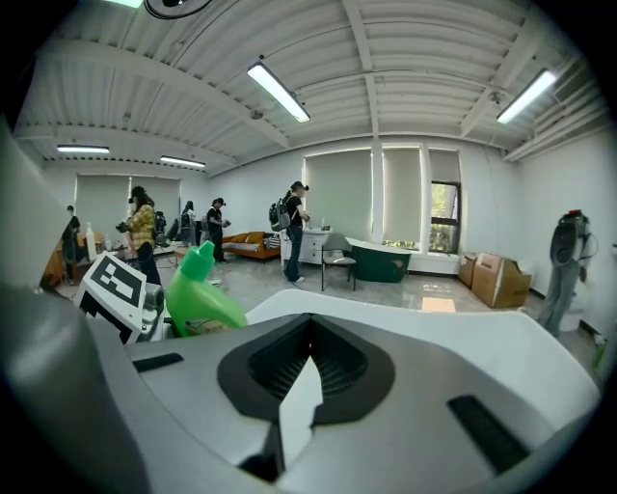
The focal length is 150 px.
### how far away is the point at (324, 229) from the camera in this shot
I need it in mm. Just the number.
2712

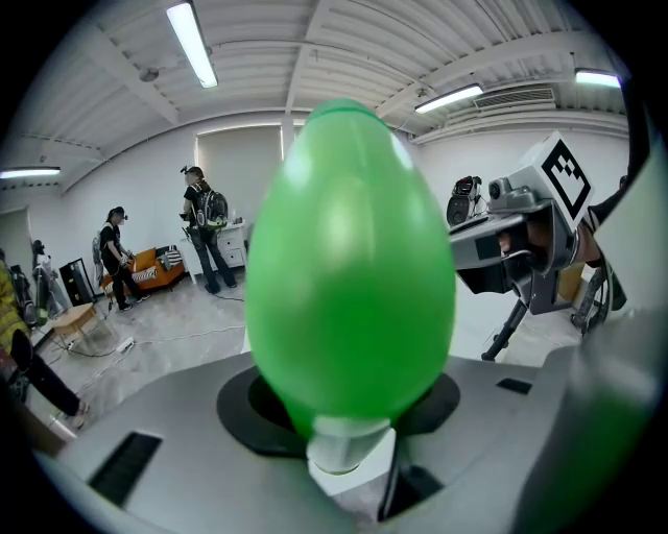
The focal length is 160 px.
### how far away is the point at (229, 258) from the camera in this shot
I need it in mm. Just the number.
2125

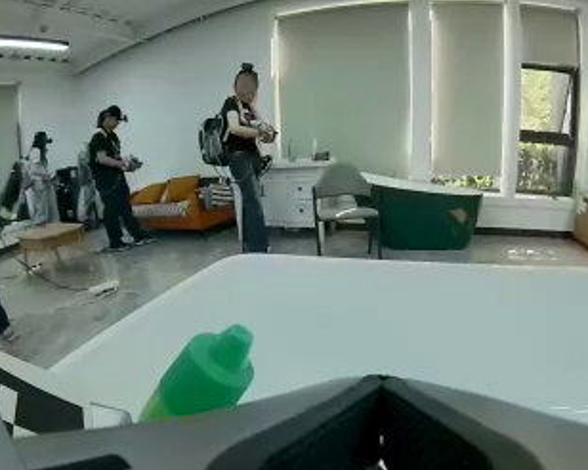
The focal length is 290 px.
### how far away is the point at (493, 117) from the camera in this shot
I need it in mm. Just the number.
2329

